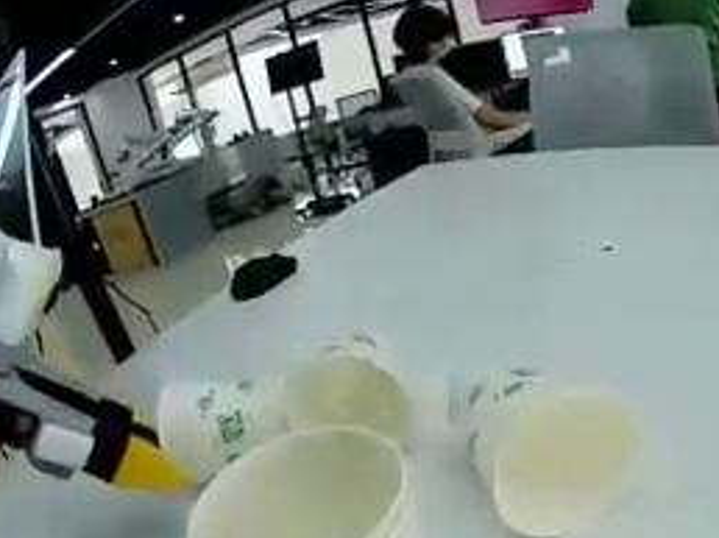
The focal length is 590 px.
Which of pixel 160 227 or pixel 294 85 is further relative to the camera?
pixel 160 227

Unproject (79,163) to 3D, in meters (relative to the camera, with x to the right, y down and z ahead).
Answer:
(-2.825, -1.212, 5.485)

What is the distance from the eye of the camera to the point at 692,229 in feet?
1.83

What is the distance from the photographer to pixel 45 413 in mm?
281

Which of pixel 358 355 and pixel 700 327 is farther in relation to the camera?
pixel 700 327

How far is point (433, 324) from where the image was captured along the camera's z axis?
50.0 centimetres

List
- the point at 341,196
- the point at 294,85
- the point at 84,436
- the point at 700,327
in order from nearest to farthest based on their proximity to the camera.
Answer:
the point at 84,436, the point at 700,327, the point at 294,85, the point at 341,196

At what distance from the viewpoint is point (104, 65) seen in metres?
5.48

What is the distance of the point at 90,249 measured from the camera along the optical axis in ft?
2.48

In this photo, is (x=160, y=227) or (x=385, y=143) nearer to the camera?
(x=385, y=143)

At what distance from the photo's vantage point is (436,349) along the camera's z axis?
45.7 centimetres

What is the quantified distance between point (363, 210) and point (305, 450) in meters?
0.81

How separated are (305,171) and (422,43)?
2.71 metres

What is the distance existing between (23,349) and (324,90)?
519.5 centimetres

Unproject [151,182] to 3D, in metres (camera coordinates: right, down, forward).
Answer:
(-1.694, -0.773, 4.628)

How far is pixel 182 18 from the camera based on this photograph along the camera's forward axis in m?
5.45

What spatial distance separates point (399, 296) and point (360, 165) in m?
4.14

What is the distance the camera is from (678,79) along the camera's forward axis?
116.7 cm

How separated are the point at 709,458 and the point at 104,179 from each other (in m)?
6.03

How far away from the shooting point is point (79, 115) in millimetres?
5452

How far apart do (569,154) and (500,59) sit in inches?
85.19

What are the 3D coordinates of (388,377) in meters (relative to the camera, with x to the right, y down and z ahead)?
(0.016, 0.062, 0.329)

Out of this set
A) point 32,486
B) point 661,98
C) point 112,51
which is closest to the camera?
point 32,486
